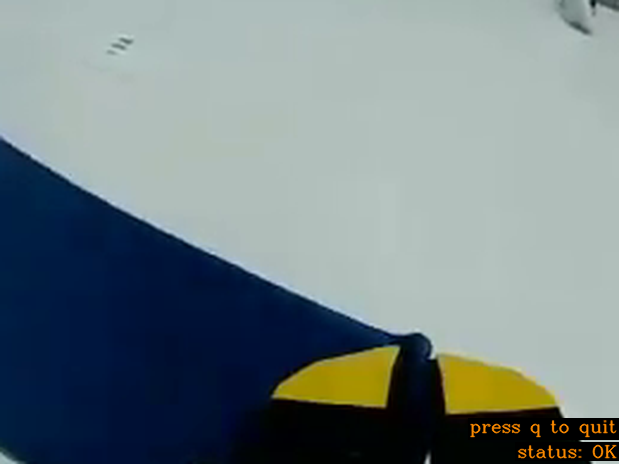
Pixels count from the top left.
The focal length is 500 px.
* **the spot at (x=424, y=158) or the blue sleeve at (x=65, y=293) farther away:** The spot at (x=424, y=158).
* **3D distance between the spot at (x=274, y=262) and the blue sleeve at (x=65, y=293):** 104 mm.
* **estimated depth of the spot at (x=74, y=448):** 144 mm.
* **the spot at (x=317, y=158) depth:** 306 mm.
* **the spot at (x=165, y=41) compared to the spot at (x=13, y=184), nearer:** The spot at (x=13, y=184).
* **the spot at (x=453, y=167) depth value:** 323 mm.
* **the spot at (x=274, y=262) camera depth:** 249 mm.
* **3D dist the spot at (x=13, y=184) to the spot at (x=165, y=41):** 189 mm.
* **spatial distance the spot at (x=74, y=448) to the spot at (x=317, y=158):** 218 mm.
